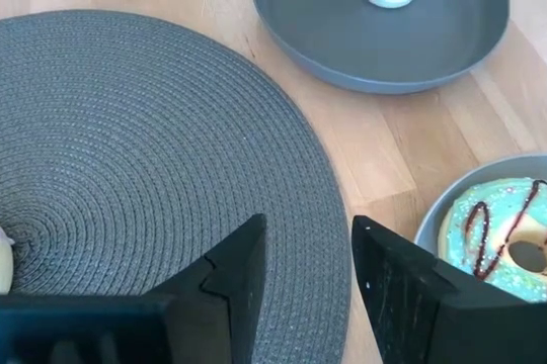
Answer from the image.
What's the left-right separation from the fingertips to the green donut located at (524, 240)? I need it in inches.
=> Right: 4.5in
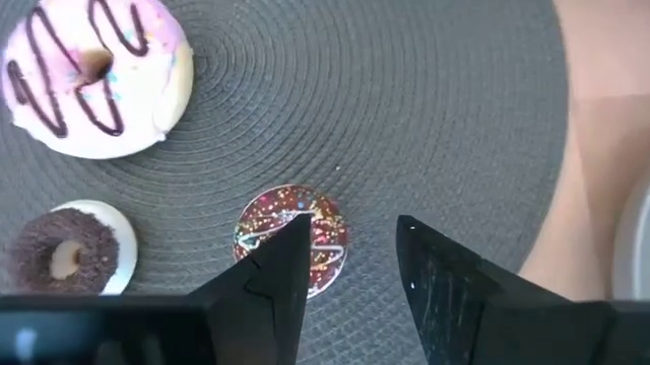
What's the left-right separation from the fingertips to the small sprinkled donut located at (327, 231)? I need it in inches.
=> Left: 0.4in
